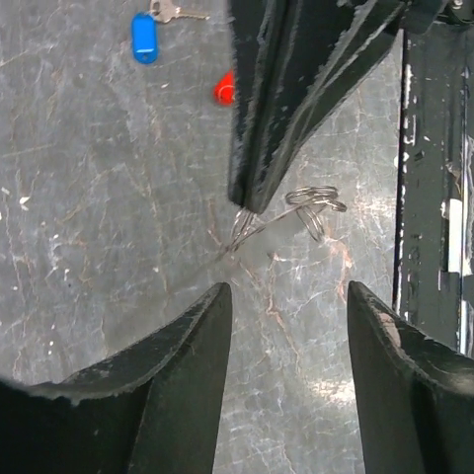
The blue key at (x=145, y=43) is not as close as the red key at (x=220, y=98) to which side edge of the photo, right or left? right
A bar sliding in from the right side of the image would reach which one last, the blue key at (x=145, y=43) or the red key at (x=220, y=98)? the blue key
